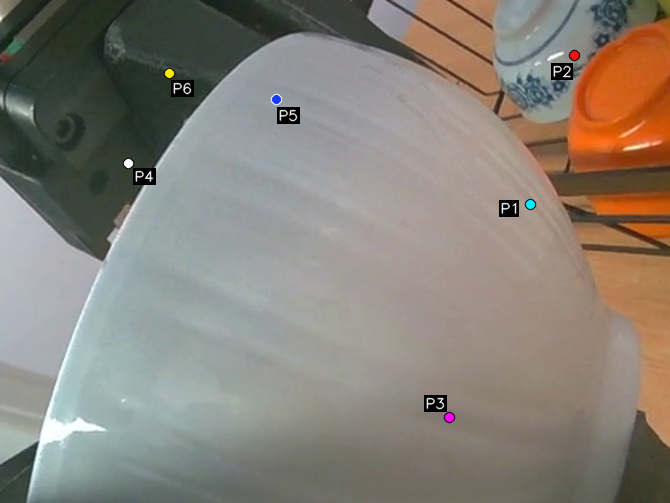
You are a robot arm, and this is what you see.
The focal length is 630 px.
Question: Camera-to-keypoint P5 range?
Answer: Roughly 7.6 cm

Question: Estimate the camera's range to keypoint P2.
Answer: Roughly 36.9 cm

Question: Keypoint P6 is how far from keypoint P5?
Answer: Roughly 5.7 cm

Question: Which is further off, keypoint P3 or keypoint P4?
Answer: Keypoint P4

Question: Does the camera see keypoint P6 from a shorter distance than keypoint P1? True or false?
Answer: False

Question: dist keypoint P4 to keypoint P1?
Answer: Roughly 10.4 cm

